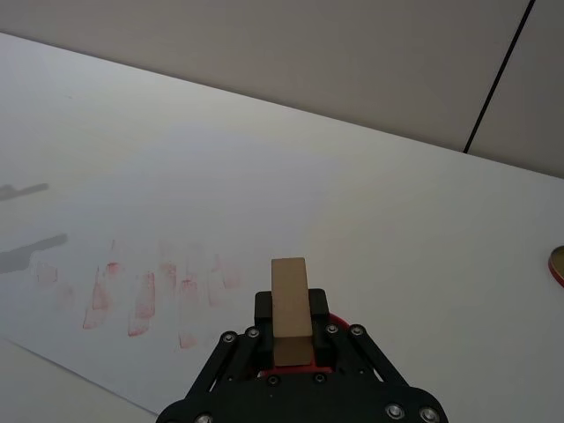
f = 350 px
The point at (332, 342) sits 14.1cm from the camera.
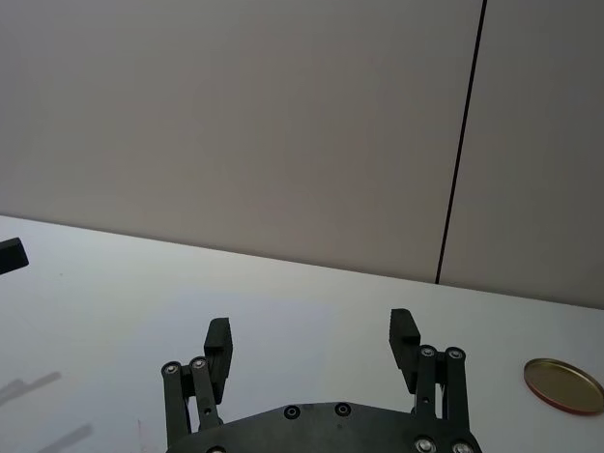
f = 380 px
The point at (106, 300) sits 46.9cm from the camera.
